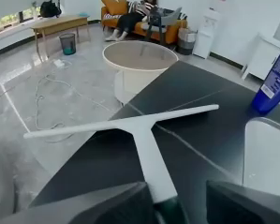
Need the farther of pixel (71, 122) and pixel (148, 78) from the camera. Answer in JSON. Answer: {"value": "pixel (71, 122)"}
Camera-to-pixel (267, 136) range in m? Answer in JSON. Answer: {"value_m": 0.178}
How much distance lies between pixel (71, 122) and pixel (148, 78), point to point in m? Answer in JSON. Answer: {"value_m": 0.692}
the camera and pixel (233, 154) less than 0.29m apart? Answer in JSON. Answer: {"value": true}
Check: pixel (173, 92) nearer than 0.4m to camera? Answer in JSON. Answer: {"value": true}
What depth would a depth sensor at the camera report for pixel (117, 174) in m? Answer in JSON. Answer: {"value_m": 0.138}
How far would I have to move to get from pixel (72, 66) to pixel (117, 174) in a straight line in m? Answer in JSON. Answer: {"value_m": 1.928}
